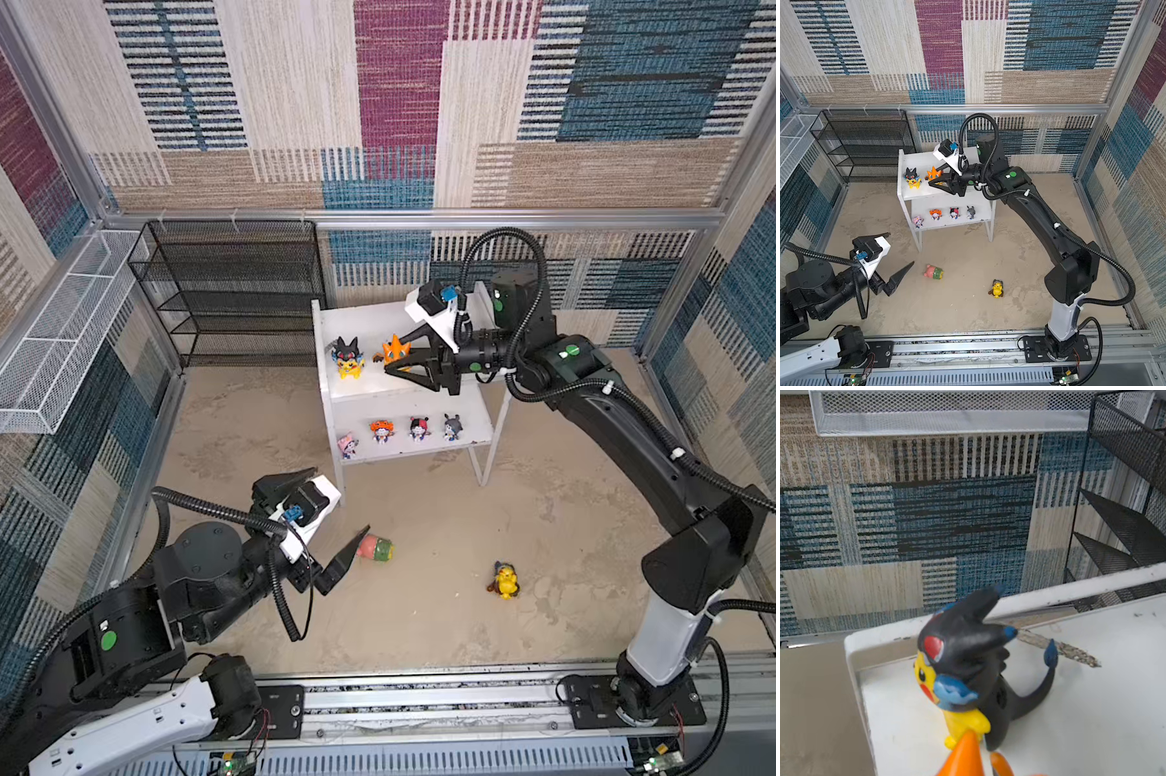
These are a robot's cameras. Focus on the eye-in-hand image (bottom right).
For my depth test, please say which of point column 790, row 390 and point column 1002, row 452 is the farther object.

Point column 1002, row 452

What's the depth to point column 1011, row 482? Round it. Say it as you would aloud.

Sixty-six centimetres

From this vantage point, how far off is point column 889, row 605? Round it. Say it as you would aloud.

Seventy-five centimetres

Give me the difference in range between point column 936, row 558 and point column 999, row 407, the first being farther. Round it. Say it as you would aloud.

Fifteen centimetres

